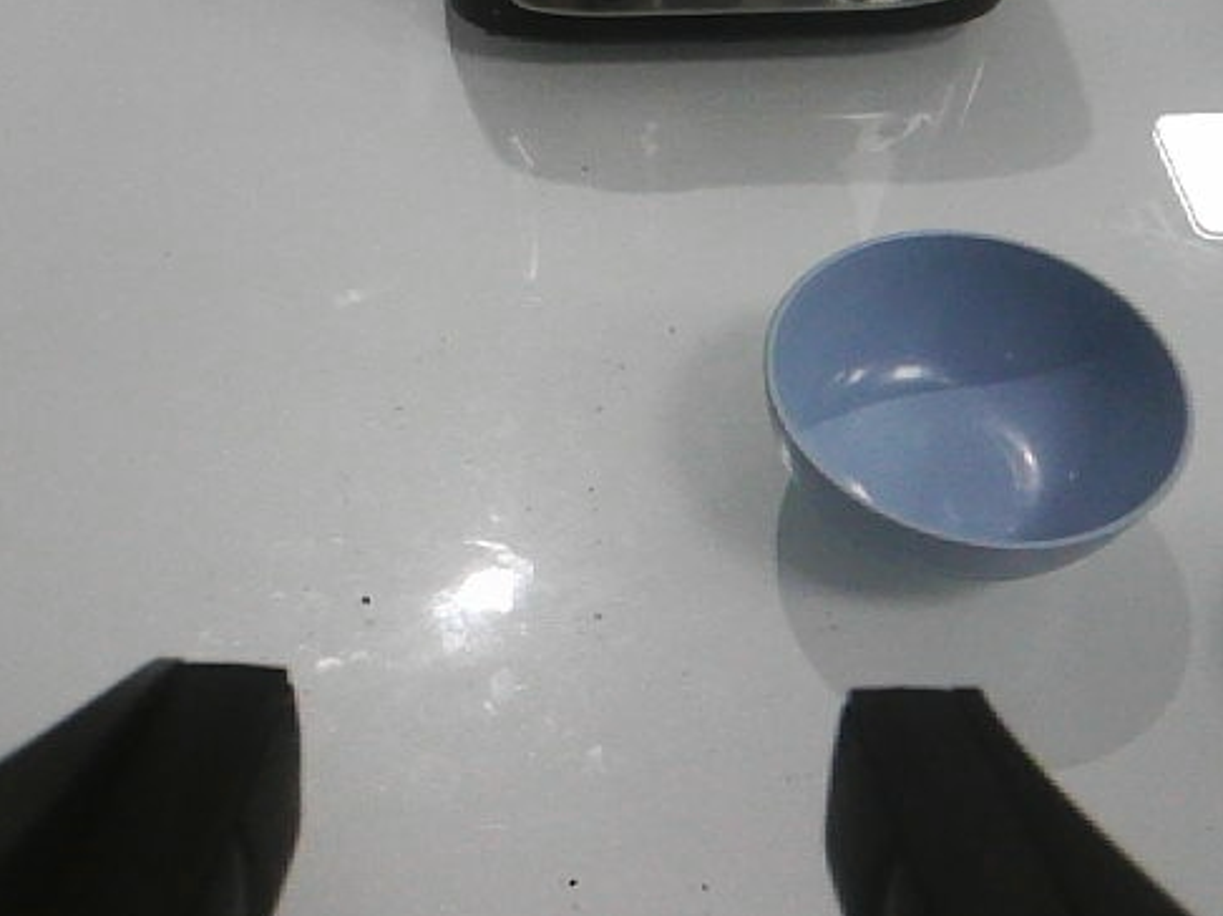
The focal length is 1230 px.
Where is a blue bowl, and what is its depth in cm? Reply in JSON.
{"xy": [980, 406], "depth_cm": 45.7}
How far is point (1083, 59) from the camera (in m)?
0.592
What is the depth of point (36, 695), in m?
0.394
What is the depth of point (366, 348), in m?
0.482
